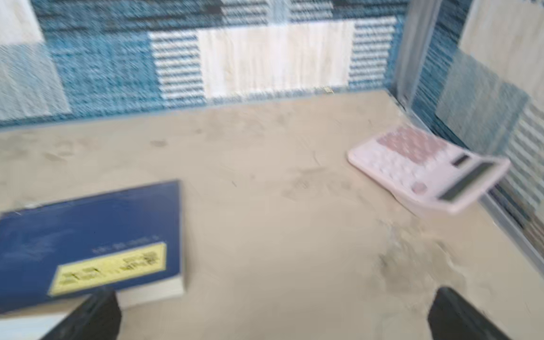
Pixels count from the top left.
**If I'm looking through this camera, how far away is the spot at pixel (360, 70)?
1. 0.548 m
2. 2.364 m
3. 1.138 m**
1

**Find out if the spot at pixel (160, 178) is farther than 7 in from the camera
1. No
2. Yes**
2

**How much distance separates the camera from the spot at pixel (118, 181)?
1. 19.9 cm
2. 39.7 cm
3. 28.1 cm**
2

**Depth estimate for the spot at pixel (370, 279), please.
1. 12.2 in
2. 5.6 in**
1

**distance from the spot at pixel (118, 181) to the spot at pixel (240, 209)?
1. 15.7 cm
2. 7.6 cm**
1

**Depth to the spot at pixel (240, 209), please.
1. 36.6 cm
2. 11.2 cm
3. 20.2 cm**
1

